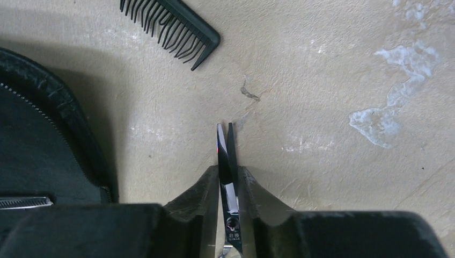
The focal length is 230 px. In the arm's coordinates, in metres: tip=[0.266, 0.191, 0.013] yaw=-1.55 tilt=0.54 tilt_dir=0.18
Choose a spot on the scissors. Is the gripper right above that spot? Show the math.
Scissors: pixel (228, 169)
Spot straight below the gripper: (229, 170)
Error right in the image ≈ -0.001 m
Error up in the image ≈ 0.003 m
Image right, in the arm's axes = (cos(yaw), sin(yaw)) = (cos(-1.55), sin(-1.55)) = (0.021, -1.000)
Image up, in the arm's axes = (-sin(yaw), cos(yaw)) = (1.000, 0.021)
Move = error right × image right + error up × image up = -0.001 × (0.021, -1.000) + 0.003 × (1.000, 0.021) = (0.003, 0.001) m
New position = tip + move = (0.266, 0.191) + (0.003, 0.001) = (0.269, 0.192) m
Distance to move = √(0.003² + 0.001²) = 0.003 m
Lined up (within 0.02 m)? 0.003 < 0.02, so yes
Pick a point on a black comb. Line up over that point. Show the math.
Black comb: pixel (168, 13)
Spot straight below the gripper: (229, 170)
Error right in the image ≈ -0.032 m
Error up in the image ≈ 0.093 m
Image right, in the arm's axes = (cos(yaw), sin(yaw)) = (cos(-1.55), sin(-1.55)) = (0.021, -1.000)
Image up, in the arm's axes = (-sin(yaw), cos(yaw)) = (1.000, 0.021)
Move = error right × image right + error up × image up = -0.032 × (0.021, -1.000) + 0.093 × (1.000, 0.021) = (0.092, 0.034) m
New position = tip + move = (0.266, 0.191) + (0.092, 0.034) = (0.358, 0.225) m
Distance to move = √(0.092² + 0.034²) = 0.098 m
Lined up to begin with (within 0.02 m)? 0.098 ≥ 0.02, so no
